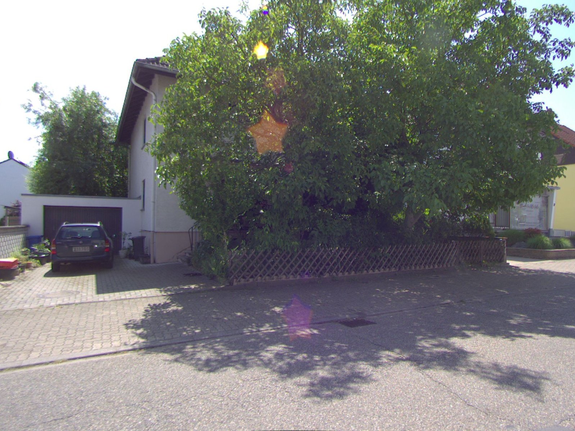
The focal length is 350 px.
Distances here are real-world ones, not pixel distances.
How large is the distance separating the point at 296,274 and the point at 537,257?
11942mm

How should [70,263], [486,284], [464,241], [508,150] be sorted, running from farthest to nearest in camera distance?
[464,241] > [70,263] > [486,284] > [508,150]

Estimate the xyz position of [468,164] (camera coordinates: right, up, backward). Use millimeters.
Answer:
(4371, 1181, -8437)

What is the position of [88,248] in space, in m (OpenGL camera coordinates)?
(-6.03, -0.96, -10.90)

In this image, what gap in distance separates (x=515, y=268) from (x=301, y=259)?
766cm

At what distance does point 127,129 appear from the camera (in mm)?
22050

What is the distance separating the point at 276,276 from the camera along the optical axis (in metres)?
8.94

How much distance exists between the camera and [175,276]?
28.3 ft

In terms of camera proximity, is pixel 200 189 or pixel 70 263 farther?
pixel 70 263

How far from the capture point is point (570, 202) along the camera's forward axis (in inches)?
1111

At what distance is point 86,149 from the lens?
18.7 meters

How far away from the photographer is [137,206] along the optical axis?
16.7 meters

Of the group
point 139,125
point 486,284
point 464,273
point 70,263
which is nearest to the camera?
point 486,284

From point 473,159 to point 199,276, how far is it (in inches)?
308

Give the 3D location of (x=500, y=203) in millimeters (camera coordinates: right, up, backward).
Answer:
(6323, 351, -10348)

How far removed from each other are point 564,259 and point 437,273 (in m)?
7.93

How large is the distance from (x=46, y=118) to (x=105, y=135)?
9.05ft

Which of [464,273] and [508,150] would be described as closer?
[508,150]

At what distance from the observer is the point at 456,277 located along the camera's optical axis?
31.8ft

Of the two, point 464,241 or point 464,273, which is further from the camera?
point 464,241

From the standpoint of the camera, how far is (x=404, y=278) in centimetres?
951

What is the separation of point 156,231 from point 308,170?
6.79 m

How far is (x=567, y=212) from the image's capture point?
93.1ft
